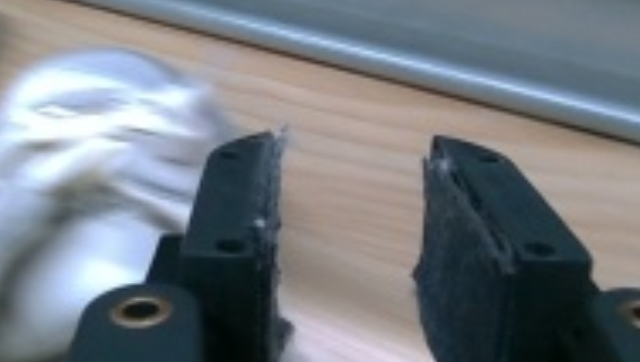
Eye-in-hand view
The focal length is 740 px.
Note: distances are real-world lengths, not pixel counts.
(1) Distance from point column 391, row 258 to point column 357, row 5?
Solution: 12 centimeters
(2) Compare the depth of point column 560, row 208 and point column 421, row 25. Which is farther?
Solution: point column 421, row 25
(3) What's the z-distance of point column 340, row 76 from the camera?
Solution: 25 centimeters
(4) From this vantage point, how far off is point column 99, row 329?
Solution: 7 centimeters
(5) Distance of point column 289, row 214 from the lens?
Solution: 21 centimeters
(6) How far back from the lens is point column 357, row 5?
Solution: 28 centimeters
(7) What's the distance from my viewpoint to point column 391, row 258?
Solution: 20 centimeters
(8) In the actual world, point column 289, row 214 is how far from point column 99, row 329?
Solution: 15 centimeters
